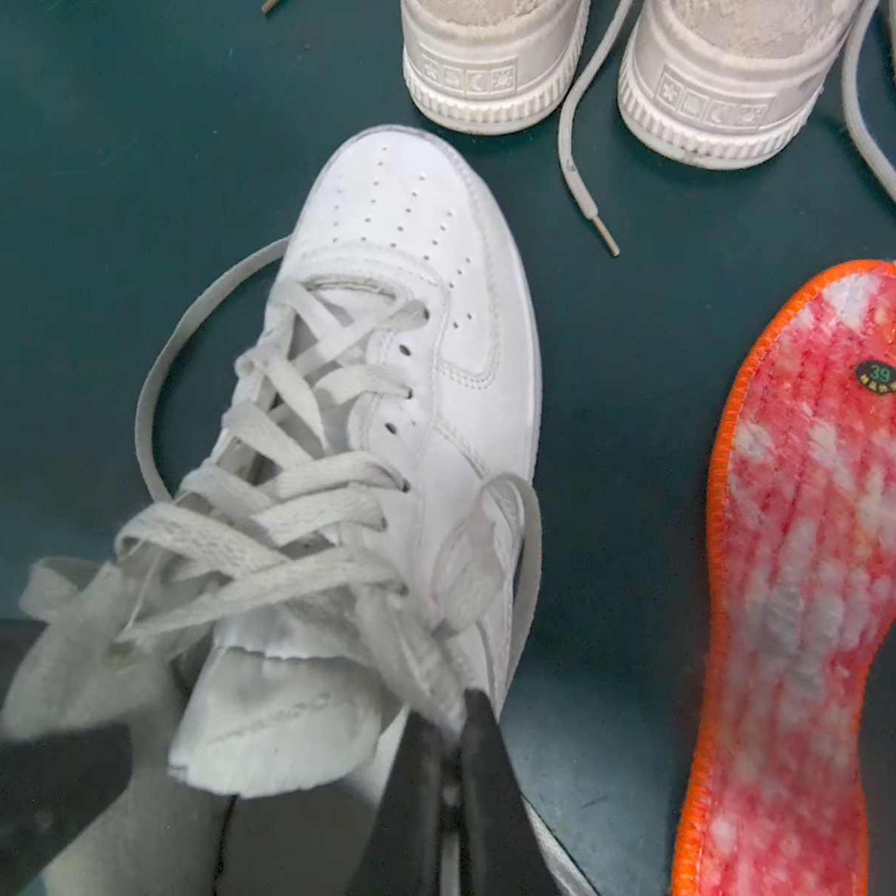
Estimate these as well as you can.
If this picture were projected onto a screen, which side would the outer insole located at (838, 443) be on for the audience in front: left or right?
Answer:
Right.
If the shoelace located at (882, 169) were knocked straight sideways toward the farther of the photo's left and right edges, which edge would it head for, right or left?
Answer:
Left.
Trimming the image from the top edge downward, which of the white sneaker located at (489, 54) or the outer insole located at (838, 443) stays visible longer?
Answer:
The outer insole.
From the camera's view, which side of the outer insole located at (838, 443) should I push, left or right, to slide it toward the white sneaker located at (489, 54)?
Answer:
Right.
Suppose the white sneaker located at (489, 54) got nudged directly toward the shoelace located at (882, 169). Would it move to the right or left in the image?
Answer:
Right.
